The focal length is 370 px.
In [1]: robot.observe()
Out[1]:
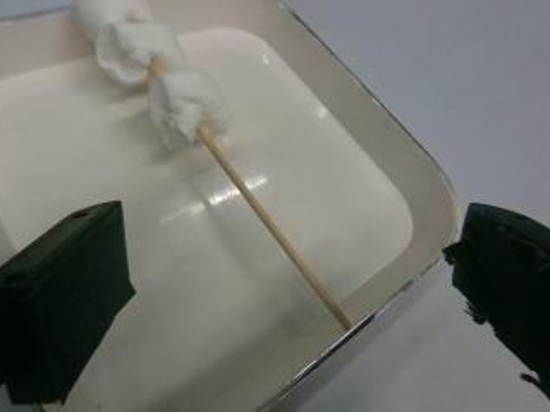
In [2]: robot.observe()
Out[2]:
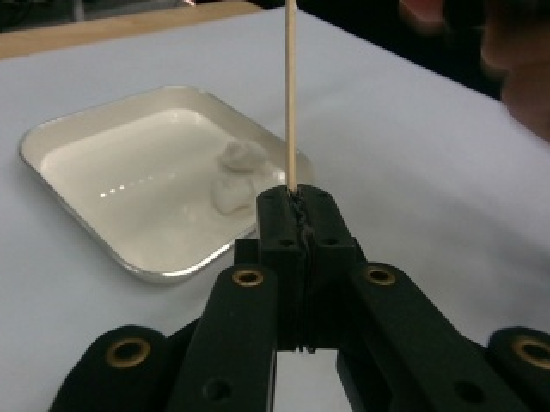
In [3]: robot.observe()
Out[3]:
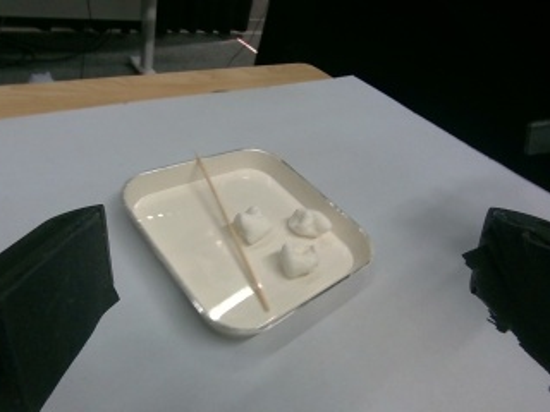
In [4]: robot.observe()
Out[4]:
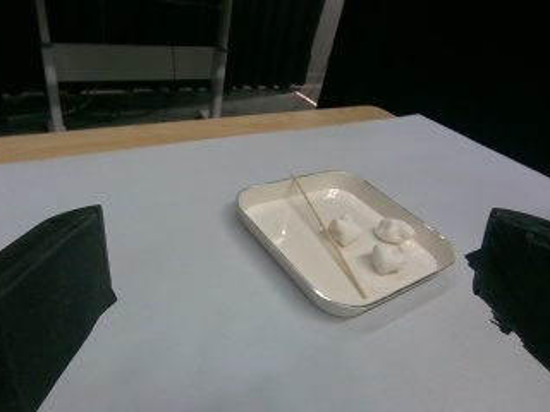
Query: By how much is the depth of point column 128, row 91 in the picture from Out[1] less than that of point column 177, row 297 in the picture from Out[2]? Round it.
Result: 4 cm
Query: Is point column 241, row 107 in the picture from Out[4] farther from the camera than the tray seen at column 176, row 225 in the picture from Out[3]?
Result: yes
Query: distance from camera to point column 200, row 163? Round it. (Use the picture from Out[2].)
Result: around 27 cm
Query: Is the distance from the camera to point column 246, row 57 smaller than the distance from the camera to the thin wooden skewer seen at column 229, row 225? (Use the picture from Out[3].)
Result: no
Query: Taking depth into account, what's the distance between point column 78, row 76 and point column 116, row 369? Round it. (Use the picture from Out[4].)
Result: around 168 cm
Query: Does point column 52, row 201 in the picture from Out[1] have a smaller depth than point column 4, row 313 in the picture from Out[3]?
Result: no
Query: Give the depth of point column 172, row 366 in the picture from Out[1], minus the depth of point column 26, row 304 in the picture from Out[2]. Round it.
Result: -7 cm
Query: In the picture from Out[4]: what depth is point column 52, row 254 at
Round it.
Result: around 7 cm
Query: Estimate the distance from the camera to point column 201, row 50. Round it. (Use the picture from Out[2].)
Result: around 41 cm
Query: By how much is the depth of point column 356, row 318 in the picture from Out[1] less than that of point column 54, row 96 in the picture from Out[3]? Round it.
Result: 27 cm
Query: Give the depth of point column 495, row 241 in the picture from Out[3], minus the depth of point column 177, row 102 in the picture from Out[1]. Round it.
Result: -3 cm
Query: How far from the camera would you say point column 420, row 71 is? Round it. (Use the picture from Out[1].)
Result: around 21 cm
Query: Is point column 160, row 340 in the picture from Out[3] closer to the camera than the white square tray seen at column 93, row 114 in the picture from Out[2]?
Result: yes
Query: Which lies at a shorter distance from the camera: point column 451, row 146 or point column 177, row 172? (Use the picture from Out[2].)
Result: point column 177, row 172
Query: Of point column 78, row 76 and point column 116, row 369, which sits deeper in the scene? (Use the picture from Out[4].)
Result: point column 78, row 76
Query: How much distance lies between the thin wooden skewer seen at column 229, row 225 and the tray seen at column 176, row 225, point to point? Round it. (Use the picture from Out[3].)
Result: around 4 cm
